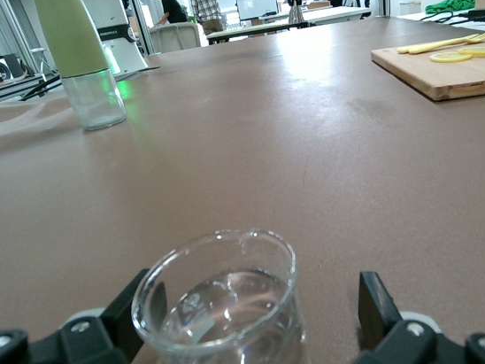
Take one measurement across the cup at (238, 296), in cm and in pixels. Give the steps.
Actual size ≈ 6.8 cm
Edge pixels: (134, 296), (296, 296)
Apparent size = 296 - 134 = 162 px
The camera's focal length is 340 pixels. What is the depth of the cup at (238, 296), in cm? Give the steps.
Depth = focal length · actual size / apparent size = 340 · 6.8 / 162 = 14.3 cm
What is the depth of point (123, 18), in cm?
101.0
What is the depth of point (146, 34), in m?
1.670
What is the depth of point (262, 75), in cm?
71.9
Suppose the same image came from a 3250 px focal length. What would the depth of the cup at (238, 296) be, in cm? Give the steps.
Depth = focal length · actual size / apparent size = 3250 · 6.8 / 162 = 136.4 cm
